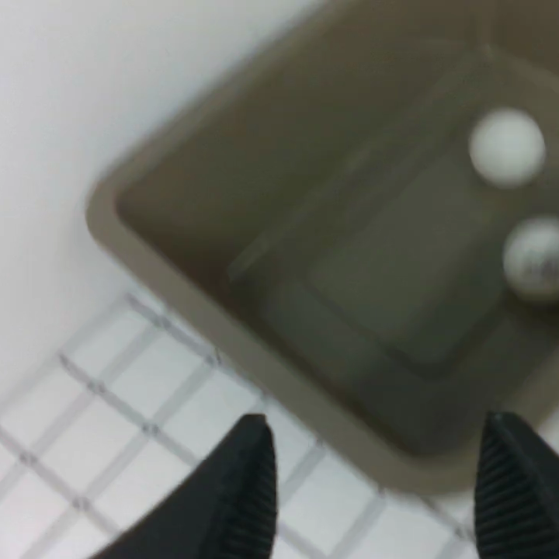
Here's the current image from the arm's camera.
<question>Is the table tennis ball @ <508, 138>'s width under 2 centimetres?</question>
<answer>nope</answer>
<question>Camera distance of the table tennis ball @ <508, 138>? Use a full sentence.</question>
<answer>The depth of the table tennis ball @ <508, 138> is 15.0 inches.</answer>
